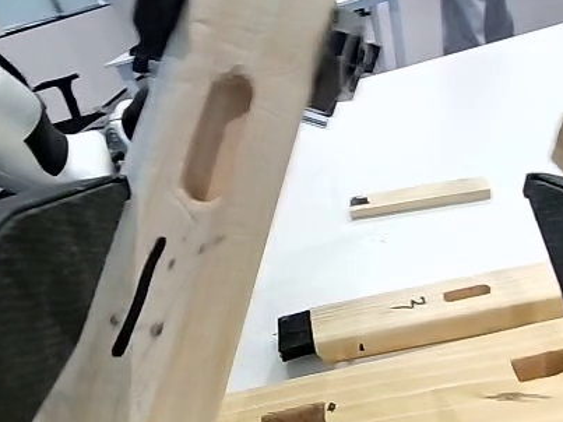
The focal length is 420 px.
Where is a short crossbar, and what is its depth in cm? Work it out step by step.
Position in the image: (419, 200)
Edge pixels: (350, 208), (489, 187)
Apparent size = sqrt((489 - 350)**2 + (208 - 187)**2) = 141 px
Physical size ~ 13.3 cm
Depth = focal length * physical size / apparent size = 420 * 13.3 / 141 = 39.6 cm
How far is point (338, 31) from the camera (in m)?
0.121
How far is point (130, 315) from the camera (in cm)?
10.4
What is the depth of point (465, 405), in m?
0.210
